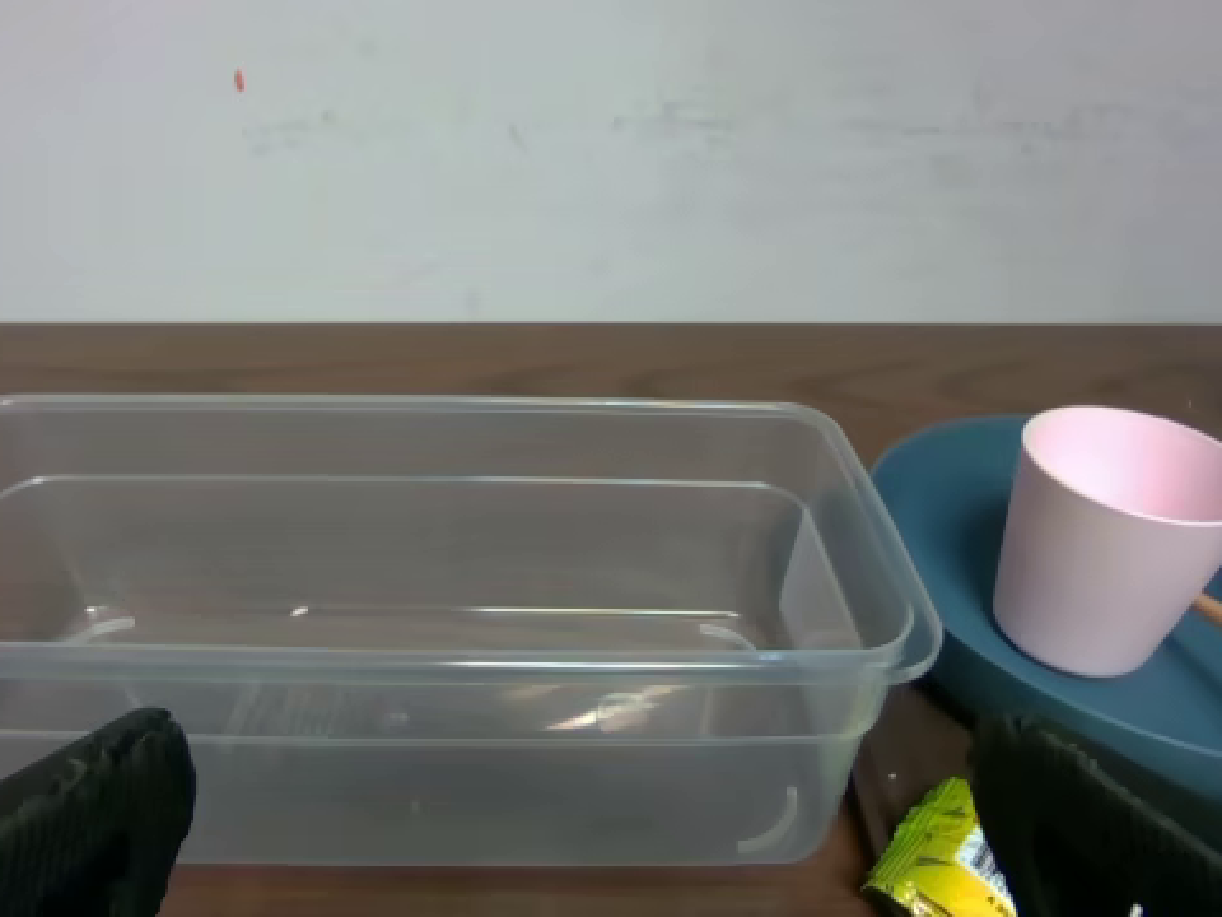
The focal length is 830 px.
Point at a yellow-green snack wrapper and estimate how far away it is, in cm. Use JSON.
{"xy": [938, 874], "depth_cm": 22.5}
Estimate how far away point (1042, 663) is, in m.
0.317
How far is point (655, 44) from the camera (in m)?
0.516
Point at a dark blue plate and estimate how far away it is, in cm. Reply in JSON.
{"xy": [1215, 714], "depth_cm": 30.0}
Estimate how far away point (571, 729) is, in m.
0.212
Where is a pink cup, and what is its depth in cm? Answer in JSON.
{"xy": [1090, 582], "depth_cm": 28.3}
